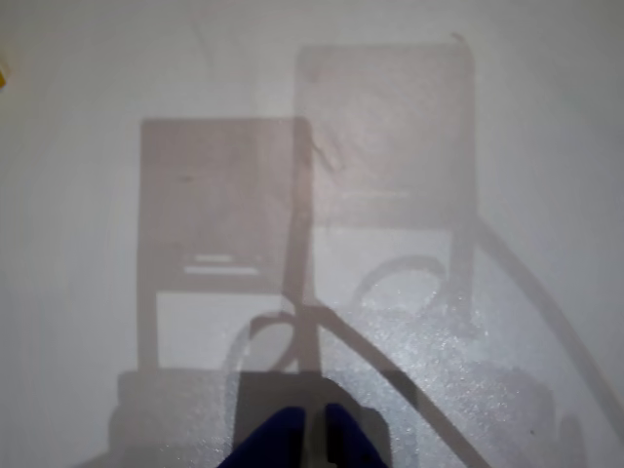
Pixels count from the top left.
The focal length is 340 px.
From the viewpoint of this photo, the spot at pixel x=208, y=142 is 9.3 centimetres away.
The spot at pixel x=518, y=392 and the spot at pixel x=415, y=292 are 3.4 centimetres apart.
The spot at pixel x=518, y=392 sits 8.3 centimetres from the camera.
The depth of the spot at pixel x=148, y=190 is 9.4 centimetres.
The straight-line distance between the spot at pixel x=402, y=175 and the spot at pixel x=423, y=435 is 6.6 centimetres.
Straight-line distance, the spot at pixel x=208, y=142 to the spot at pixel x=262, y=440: 7.6 centimetres.
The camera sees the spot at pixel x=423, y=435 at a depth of 8.5 centimetres.
